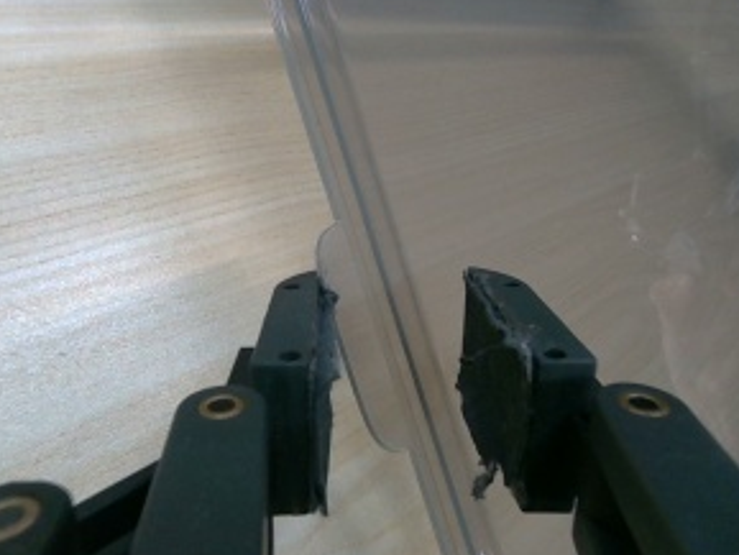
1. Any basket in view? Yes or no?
no
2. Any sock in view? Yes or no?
no
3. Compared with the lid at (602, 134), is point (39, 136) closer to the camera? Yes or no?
yes
